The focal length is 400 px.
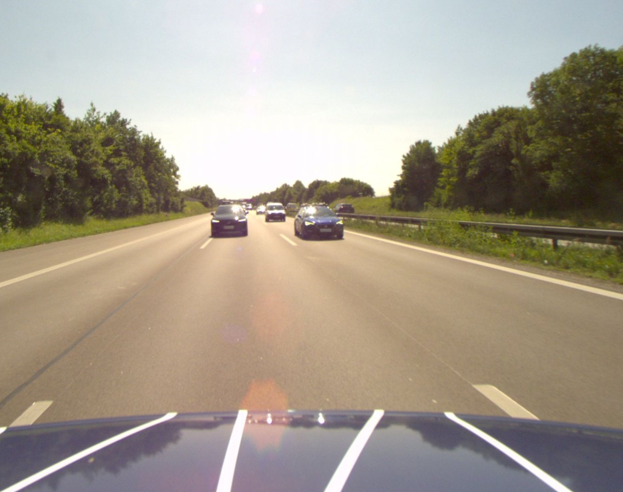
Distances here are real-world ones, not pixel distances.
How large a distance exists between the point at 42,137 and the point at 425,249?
24431 mm

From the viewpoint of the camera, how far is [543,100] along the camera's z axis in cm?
4209

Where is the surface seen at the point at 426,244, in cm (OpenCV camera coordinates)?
(391, -11, 1550)

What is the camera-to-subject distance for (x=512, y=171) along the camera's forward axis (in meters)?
48.6

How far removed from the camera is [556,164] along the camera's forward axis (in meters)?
44.1

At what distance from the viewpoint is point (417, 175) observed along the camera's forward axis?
247 ft

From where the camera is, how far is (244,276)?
31.0ft

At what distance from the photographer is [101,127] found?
135 feet

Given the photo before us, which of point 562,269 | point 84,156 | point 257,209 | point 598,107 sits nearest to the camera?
point 562,269

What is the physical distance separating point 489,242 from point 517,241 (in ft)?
3.41

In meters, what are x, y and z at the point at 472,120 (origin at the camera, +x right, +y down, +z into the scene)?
(21.36, -17.58, 58.88)

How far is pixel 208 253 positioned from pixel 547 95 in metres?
40.9

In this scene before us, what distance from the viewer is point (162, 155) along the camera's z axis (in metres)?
63.6

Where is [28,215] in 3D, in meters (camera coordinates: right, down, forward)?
(-17.89, -1.85, 22.54)

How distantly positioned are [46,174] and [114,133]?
20.9 metres

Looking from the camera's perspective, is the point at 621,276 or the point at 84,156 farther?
the point at 84,156

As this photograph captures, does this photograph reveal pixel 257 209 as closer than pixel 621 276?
No

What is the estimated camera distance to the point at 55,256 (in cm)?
1354

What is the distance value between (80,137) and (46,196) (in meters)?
7.32

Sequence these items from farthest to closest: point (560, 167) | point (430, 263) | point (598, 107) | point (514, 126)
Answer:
point (514, 126), point (560, 167), point (598, 107), point (430, 263)

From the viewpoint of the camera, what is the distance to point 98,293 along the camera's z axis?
7.59 m

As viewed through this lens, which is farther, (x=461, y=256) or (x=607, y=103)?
(x=607, y=103)

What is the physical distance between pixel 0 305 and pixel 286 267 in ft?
20.9
